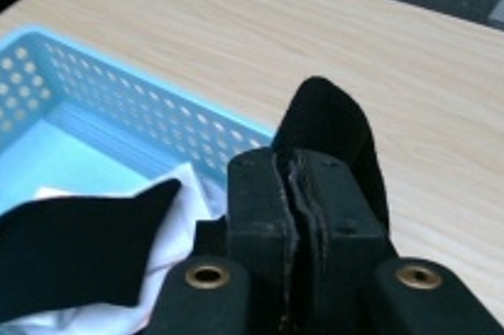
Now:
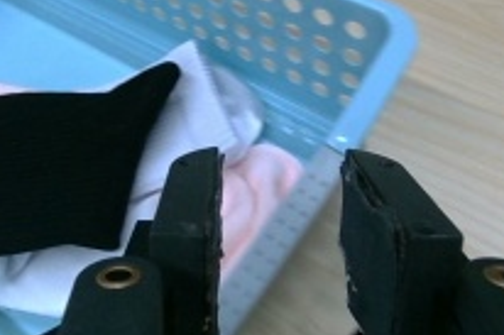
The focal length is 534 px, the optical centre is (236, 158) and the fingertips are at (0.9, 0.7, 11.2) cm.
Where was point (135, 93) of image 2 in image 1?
[150, 198]
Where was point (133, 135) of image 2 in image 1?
[148, 228]
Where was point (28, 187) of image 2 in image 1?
[75, 262]
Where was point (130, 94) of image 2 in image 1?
[147, 199]
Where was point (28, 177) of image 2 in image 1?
[75, 256]
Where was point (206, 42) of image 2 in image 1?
[199, 162]
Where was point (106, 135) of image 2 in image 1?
[130, 228]
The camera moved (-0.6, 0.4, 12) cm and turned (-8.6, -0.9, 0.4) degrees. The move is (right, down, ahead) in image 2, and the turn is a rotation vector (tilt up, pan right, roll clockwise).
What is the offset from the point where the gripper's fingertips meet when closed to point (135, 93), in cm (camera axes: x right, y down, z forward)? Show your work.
In image 1: (150, 198)
Lens distortion: small, but there's too little parallax to triangulate reliably
Depth by eye ≈ 25.0 cm
Right of the camera = (x − centre x) × depth / focal length = (135 − 236) × 25.0 / 534 = -4.7 cm
Down from the camera = (y − centre y) × depth / focal length = (93 − 158) × 25.0 / 534 = -3.0 cm
Offset = (right, down, depth) − fingertips = (-4.7, -3.0, 25.0) − (0.9, 0.7, 11.2) = (-5.6, -3.7, 13.8) cm
Would closing now pinch that exact spot? no
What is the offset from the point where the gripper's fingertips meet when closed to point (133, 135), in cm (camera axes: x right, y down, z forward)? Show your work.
In image 1: (148, 228)
Lens distortion: small
With the camera's turn undone = (148, 228) rotated by (8.6, 0.9, -0.4) degrees = (158, 148)
Parallax in x = 158 − 133 = 25 px
Pixels from centre = 158 − 236 = -78 px
Depth = (focal length × move right − pixels from centre × move ahead) / parallax = (534 × (-0.6) − (-78) × 12) / 25 = (-320.4 − (-936)) / 25 = 615.6 / 25 = 24.6 cm
Right of the camera = (x − centre x) × depth / focal length = (133 − 236) × 24.6 / 534 = -4.7 cm
Down from the camera = (y − centre y) × depth / focal length = (135 − 158) × 24.6 / 534 = -1.1 cm
Offset = (right, down, depth) − fingertips = (-4.7, -1.1, 24.6) − (0.9, 0.7, 11.2) = (-5.6, -1.8, 13.4) cm
Would closing now pinch that exact spot? no
